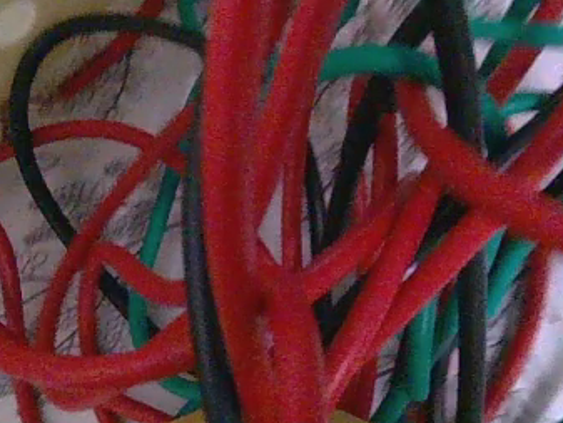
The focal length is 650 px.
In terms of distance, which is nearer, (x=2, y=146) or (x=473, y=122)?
(x=473, y=122)

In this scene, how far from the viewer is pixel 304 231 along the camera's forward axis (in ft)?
0.35

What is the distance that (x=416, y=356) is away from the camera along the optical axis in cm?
9.3

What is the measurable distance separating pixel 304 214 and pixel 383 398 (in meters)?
0.03

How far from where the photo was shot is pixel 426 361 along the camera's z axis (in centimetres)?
9.4

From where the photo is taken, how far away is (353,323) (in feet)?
0.25

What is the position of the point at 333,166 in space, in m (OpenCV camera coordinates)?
(0.009, -0.008, 0.116)

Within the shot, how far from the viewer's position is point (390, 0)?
118 mm

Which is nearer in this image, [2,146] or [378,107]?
[378,107]

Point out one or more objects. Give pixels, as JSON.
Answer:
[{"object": "red strand", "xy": [289, 368]}, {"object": "black strand", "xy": [211, 351]}]

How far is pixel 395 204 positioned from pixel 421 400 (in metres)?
0.04

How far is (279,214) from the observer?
0.11 meters

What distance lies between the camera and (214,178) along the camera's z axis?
2.02 inches

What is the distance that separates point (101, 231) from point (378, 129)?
57 mm

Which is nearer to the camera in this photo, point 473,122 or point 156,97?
point 473,122

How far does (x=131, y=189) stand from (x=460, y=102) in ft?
0.21

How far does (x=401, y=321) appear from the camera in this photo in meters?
0.08

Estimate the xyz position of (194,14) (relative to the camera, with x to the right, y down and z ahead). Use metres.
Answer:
(-0.016, -0.037, 0.120)
